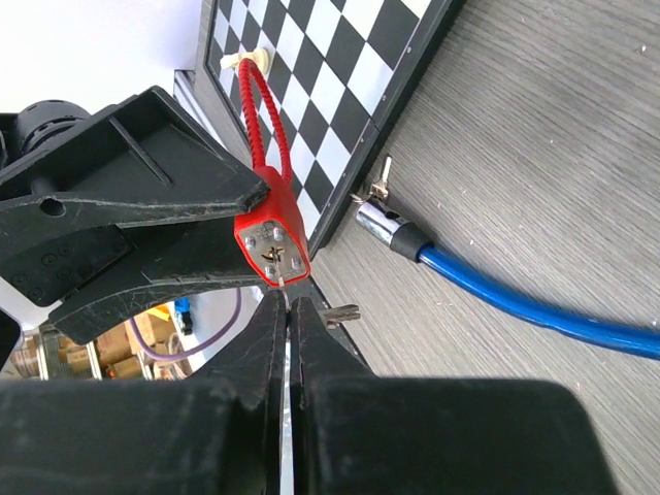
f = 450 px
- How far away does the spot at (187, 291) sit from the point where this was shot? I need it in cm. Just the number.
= 19.1
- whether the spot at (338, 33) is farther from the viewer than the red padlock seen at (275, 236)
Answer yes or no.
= Yes
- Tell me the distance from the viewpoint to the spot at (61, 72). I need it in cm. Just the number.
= 62.5
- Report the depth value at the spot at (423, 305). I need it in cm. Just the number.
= 33.9
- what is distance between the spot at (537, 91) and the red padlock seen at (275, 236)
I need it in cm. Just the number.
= 17.4
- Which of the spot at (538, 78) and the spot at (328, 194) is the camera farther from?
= spot at (328, 194)
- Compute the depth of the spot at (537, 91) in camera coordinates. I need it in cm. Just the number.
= 24.0
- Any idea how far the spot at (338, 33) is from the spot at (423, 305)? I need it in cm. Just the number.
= 21.2
